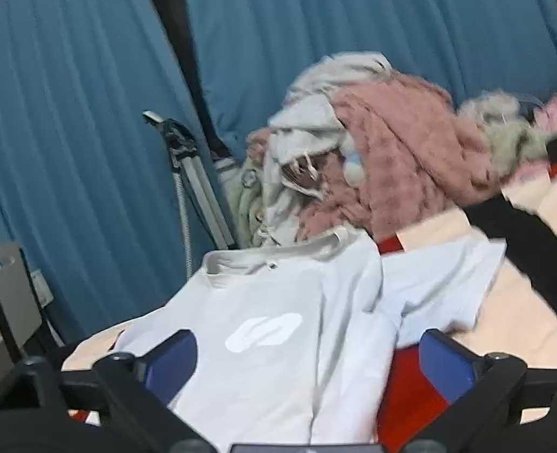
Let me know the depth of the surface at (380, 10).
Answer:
5.0 feet.
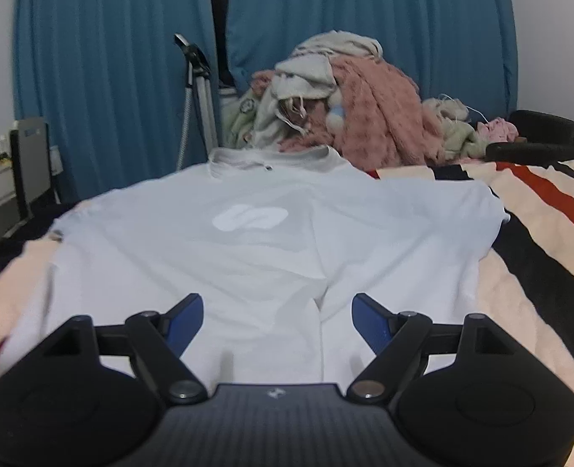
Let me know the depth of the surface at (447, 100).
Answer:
4.5 feet.
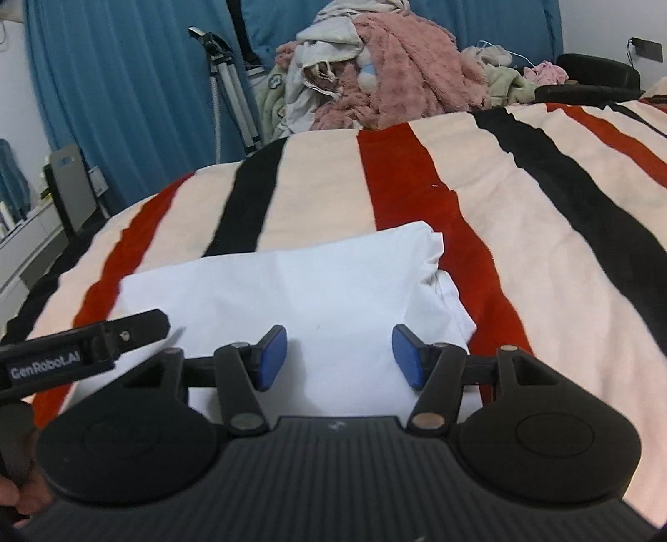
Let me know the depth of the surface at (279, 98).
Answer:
3.8 feet.
